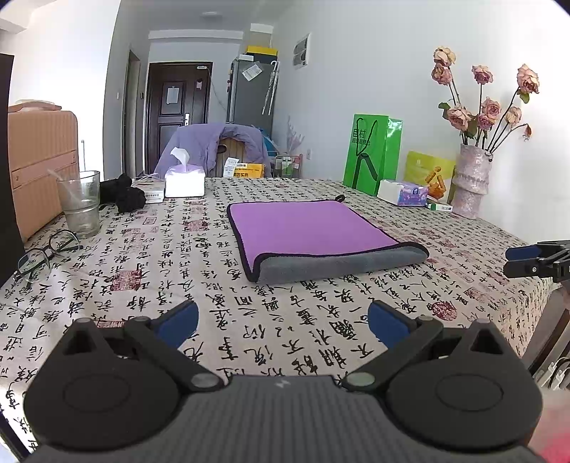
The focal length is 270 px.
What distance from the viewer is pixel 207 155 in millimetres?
1190

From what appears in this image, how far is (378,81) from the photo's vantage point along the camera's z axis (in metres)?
1.265

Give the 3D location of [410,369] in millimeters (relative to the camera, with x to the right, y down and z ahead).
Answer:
(34, 35, 59)

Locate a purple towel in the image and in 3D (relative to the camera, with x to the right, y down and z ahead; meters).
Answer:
(306, 228), at (0.044, -0.017, 0.504)

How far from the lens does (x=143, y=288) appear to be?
282 millimetres

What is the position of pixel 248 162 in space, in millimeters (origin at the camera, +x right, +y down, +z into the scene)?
(-168, -365, 1255)

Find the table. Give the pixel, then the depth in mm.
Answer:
(142, 256), 346 mm

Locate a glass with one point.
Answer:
[80, 203]

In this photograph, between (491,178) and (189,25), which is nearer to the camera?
(491,178)

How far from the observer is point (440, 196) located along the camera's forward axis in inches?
34.21

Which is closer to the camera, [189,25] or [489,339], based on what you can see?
[489,339]

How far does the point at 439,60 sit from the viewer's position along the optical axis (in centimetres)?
59.5

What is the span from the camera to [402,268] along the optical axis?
0.390m

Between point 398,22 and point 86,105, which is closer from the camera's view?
point 398,22

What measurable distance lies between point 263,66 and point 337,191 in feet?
9.397

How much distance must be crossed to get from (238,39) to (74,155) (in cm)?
473.2

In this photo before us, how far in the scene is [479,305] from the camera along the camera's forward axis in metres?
0.297

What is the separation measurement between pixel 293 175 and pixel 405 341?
96.45 inches

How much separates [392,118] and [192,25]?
13.692ft

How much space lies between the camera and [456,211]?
0.779 metres
